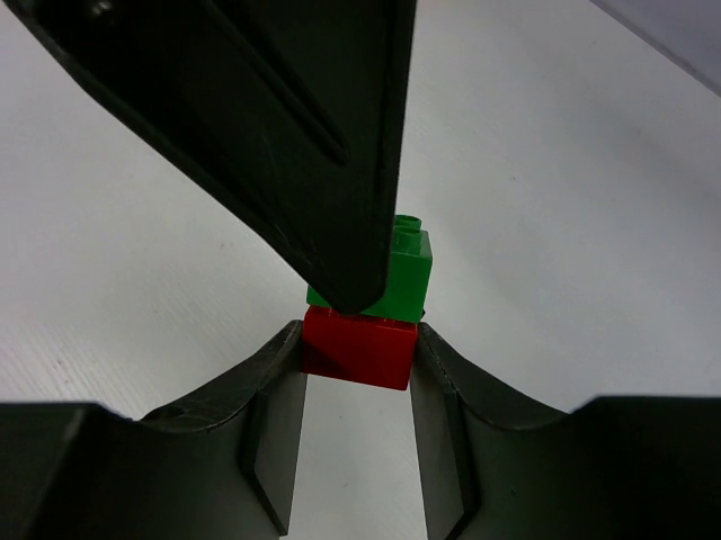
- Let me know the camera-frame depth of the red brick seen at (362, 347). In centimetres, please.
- Approximately 12.3 cm.
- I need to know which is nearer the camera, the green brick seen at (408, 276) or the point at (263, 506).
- The point at (263, 506) is closer to the camera.
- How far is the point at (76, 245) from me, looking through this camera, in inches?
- The camera is 13.3 in from the point at (76, 245).
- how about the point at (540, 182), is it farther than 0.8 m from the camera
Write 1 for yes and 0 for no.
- 0
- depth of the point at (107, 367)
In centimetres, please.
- The camera is 31.0 cm from the point at (107, 367).
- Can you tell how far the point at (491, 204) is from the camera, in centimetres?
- 36.2 cm or so.
